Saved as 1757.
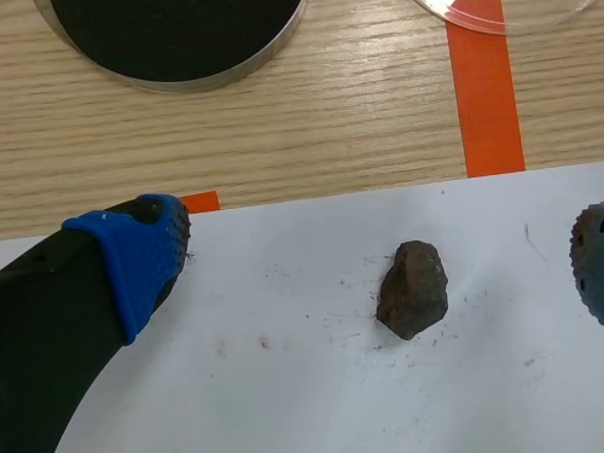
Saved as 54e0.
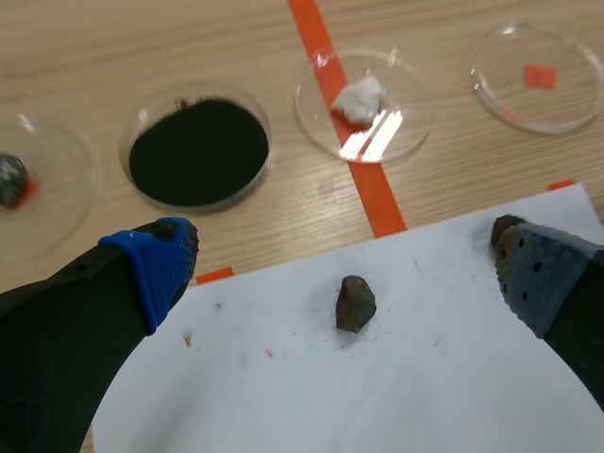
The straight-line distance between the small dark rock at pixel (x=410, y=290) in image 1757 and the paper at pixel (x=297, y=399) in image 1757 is 5.4 centimetres.
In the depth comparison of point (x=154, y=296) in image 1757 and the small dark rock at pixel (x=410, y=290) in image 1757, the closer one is point (x=154, y=296) in image 1757.
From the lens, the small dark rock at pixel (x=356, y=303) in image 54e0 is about 17.9 centimetres away.
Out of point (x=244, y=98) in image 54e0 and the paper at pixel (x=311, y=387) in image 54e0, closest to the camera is the paper at pixel (x=311, y=387) in image 54e0.
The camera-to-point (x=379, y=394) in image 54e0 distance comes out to 18.6 centimetres.
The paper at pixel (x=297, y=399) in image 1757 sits 15.5 centimetres from the camera.
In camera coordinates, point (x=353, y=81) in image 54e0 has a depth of 25.4 centimetres.
